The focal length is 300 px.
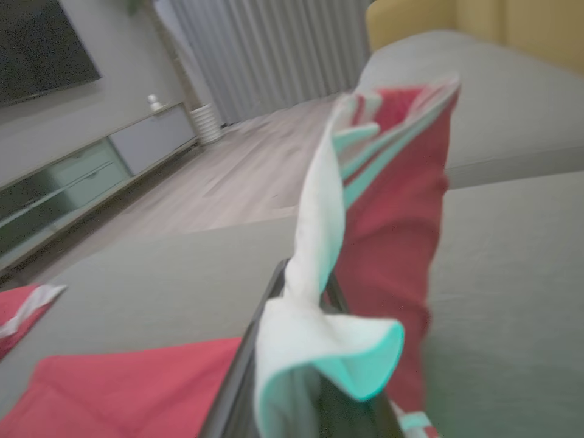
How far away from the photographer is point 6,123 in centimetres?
186.5

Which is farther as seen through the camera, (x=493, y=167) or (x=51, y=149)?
(x=51, y=149)

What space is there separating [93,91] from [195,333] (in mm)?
2852

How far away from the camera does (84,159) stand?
1.993 meters

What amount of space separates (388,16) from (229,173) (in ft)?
5.384

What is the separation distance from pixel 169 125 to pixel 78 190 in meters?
1.039

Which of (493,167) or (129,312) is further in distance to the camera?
(493,167)

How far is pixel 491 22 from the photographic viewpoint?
1257mm

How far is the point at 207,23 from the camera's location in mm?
3479

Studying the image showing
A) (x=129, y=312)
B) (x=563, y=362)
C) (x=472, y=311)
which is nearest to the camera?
(x=563, y=362)

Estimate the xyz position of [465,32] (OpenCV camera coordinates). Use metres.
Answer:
(1.047, -1.129, 1.840)

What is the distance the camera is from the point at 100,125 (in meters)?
2.426

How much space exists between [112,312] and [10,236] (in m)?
1.867

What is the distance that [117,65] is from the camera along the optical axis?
2656mm

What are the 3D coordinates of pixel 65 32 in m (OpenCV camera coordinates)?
(-1.635, -1.347, 2.234)

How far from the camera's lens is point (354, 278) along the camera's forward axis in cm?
12.7

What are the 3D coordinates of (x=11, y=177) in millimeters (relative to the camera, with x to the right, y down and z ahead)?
(-1584, -233, 1700)

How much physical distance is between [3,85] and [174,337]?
8.075 ft

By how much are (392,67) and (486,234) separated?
3.841 feet

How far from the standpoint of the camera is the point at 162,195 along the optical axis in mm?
2194

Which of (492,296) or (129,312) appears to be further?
(129,312)

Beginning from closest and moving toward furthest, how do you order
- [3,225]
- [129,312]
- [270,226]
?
[129,312]
[270,226]
[3,225]

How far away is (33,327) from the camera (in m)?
0.365
